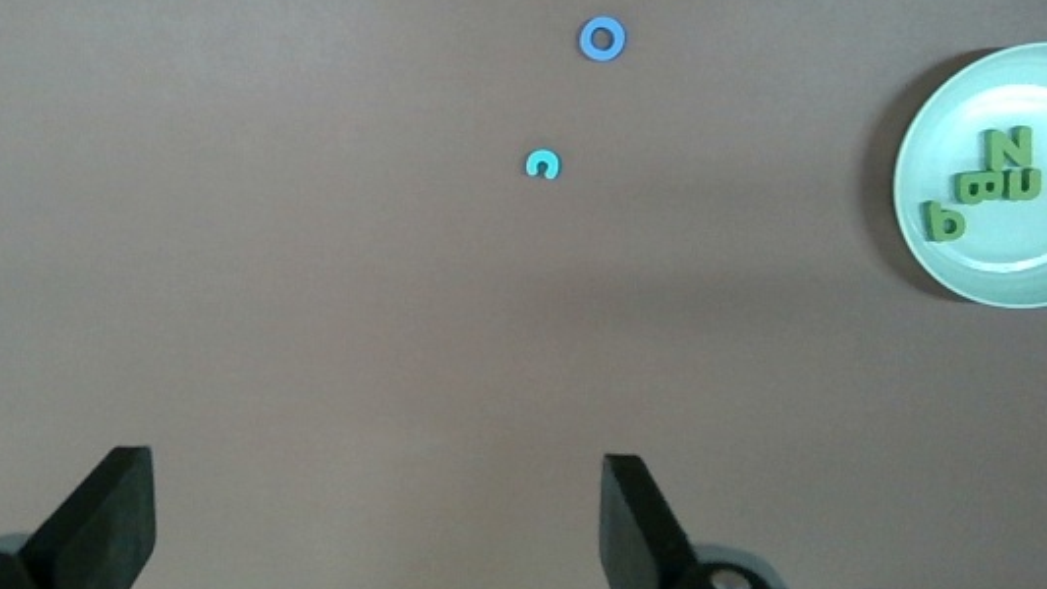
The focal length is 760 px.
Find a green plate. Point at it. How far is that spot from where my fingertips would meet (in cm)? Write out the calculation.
Where the fingertips would meet: at (378, 490), depth ≈ 16.4 cm
Green plate: at (949, 128), depth ≈ 57.4 cm
Forward = object depth − fingertip depth = 57.4 − 16.4 = 41.0 cm
Right of the fingertips ≈ 40.8 cm
Down from the fingertips ≈ -11.9 cm
Straight-line distance = √(forward² + right² + down²) = √(41.0² + 40.8² + (-11.9)²) = 59.1 cm
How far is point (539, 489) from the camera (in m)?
0.643
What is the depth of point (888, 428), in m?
0.619
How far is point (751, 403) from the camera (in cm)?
62.2
